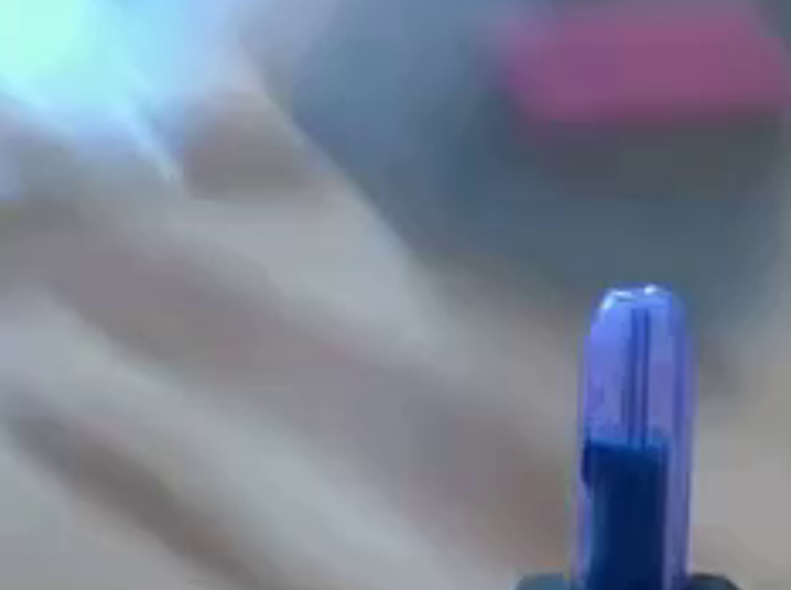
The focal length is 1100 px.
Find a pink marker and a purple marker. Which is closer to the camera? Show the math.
Pink marker: at (646, 59), depth ≈ 36.0 cm
Purple marker: at (629, 449), depth ≈ 10.1 cm
Depths: 10.1 < 36.0
Closer to the camera: purple marker
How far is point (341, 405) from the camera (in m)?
0.34
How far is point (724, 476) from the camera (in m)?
0.32
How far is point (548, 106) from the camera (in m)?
0.36
